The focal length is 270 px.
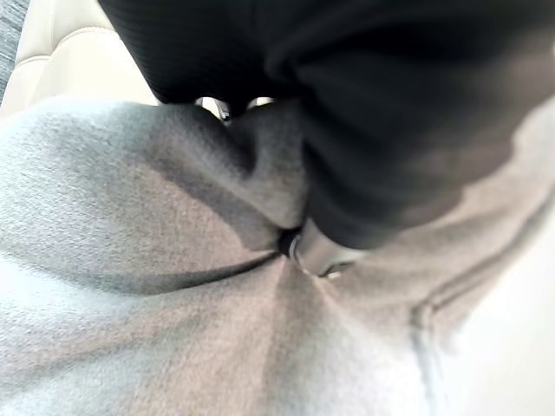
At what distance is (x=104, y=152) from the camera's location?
0.250 ft

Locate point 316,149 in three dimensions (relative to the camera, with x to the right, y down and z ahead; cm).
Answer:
(0.8, -1.7, 6.4)

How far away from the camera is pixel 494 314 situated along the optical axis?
0.15m

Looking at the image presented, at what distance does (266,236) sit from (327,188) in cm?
3.1

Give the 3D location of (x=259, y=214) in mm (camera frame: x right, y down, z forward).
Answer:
(-7, -3, 85)

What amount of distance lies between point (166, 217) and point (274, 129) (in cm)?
4.1

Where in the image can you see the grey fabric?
[131, 261]

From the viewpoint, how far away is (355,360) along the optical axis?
0.10 meters

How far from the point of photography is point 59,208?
7.5cm

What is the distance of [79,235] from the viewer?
0.08 m

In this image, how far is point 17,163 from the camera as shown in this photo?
7.2cm

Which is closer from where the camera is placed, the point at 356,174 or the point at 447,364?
the point at 356,174

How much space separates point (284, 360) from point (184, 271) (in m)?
0.05

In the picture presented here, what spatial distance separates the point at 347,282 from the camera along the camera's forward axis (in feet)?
0.38

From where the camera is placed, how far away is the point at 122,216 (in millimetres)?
79

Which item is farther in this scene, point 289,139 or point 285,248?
point 285,248

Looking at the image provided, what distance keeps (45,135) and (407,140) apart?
0.291 feet

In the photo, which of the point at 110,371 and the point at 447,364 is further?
the point at 447,364
